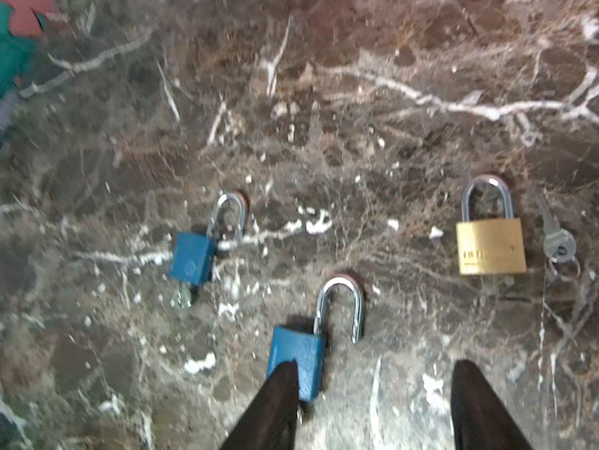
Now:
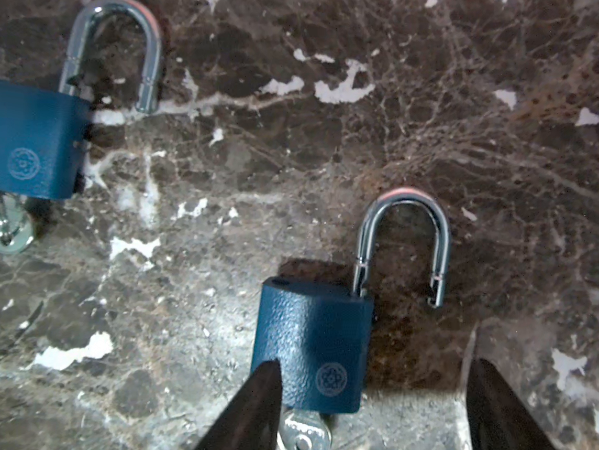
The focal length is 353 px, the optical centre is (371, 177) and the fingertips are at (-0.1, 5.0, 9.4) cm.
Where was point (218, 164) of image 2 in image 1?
[264, 266]
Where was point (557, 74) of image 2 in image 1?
[418, 210]
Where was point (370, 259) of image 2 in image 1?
[323, 314]
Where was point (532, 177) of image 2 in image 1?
[407, 267]
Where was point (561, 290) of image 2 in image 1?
[426, 336]
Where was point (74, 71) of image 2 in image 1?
[212, 226]
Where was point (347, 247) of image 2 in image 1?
[317, 309]
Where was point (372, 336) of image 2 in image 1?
[326, 359]
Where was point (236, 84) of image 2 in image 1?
[274, 225]
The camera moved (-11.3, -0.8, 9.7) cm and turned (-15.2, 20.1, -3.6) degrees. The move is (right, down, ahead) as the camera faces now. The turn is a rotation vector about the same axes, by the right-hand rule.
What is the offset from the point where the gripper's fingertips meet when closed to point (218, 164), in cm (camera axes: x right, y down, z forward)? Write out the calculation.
Same point in image 1: (264, 266)
Lens distortion: small
Without the rotation = (264, 266) rotated by (15.2, -20.1, 3.6) degrees = (108, 165)
Shift in x = 108 − 218 = -110 px
Pixels from centre = 108 − 371 = -263 px
Depth = (focal length × move right − pixels from centre × move ahead) ÷ shift = (353 × (-11.3) − (-263) × 9.7) ÷ (-110) = (-3988.9 − (-2551.1)) ÷ (-110) = -1437.8 ÷ (-110) = 13.1 cm
Right of the camera = (x − centre x) × depth ÷ focal length = (218 − 371) × 13.1 ÷ 353 = -5.7 cm
Down from the camera = (y − centre y) × depth ÷ focal length = (164 − 177) × 13.1 ÷ 353 = -0.5 cm
From the fingertips = (right, down, depth) − fingertips = (-5.7, -0.5, 13.1) − (-0.1, 5.0, 9.4) = (-5.6, -5.5, 3.7) cm
If I closed now, would that point be between the fingertips? no
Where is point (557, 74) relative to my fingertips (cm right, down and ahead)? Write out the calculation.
Same point in image 1: (418, 210)
Lens distortion: small
Without the rotation = (418, 210) rotated by (15.2, -20.1, 3.6) degrees = (293, 113)
Shift in x = 293 − 557 = -264 px
Pixels from centre = 293 − 371 = -78 px
Depth = (focal length × move right − pixels from centre × move ahead) ÷ shift = (353 × (-11.3) − (-78) × 9.7) ÷ (-264) = (-3988.9 − (-756.6)) ÷ (-264) = -3232.3 ÷ (-264) = 12.2 cm
Right of the camera ≈ 6.5 cm
Down from the camera ≈ -3.3 cm
From the fingertips = (right, down, depth) − fingertips = (6.5, -3.3, 12.2) − (-0.1, 5.0, 9.4) = (6.6, -8.3, 2.8) cm
If I closed now, would that point be between the fingertips? no
